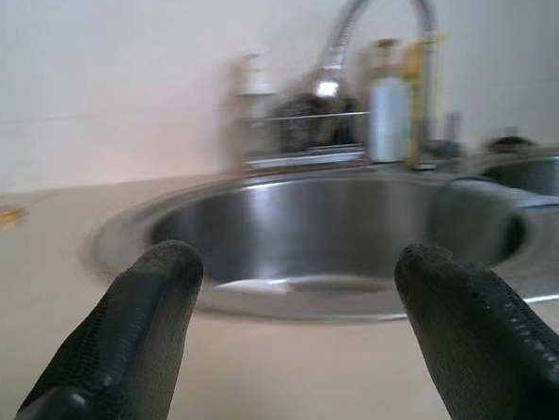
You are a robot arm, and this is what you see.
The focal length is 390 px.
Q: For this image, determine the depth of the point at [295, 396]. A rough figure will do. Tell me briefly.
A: It's 135 mm away.
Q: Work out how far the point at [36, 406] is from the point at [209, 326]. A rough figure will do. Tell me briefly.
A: 138 mm
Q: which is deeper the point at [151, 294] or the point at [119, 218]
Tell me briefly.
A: The point at [119, 218] lies farther out.
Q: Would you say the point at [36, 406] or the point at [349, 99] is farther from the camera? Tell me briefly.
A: the point at [349, 99]
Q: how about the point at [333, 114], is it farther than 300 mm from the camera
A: yep
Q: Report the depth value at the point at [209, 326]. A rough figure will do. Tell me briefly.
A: Looks like 190 mm.
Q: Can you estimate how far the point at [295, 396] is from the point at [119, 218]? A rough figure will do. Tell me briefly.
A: 336 mm or so.
